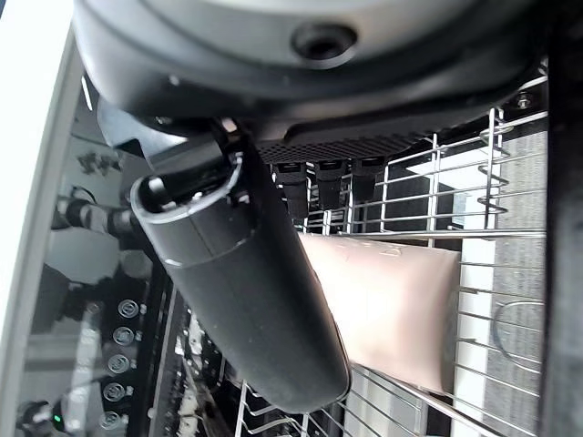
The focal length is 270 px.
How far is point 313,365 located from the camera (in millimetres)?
87

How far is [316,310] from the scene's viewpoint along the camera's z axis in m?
0.080

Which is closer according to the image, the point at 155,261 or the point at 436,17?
the point at 436,17

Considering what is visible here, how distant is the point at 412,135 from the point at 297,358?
2.73 inches

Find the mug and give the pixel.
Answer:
[391, 304]

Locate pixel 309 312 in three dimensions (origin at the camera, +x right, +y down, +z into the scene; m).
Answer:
(0.005, 0.024, 0.078)

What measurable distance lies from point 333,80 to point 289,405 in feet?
0.325

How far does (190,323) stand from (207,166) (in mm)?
264

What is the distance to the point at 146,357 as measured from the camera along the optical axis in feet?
0.828

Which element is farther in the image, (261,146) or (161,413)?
(161,413)

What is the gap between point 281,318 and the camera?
0.073 meters

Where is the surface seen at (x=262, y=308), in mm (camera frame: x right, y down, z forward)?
(-7, 20, 70)

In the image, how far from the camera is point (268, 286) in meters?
0.068

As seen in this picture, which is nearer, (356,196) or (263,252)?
(263,252)

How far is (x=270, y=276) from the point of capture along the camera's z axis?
0.067 m

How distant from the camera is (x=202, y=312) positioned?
0.230 feet

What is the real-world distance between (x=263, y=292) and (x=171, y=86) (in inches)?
1.85

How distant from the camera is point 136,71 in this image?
0.146ft
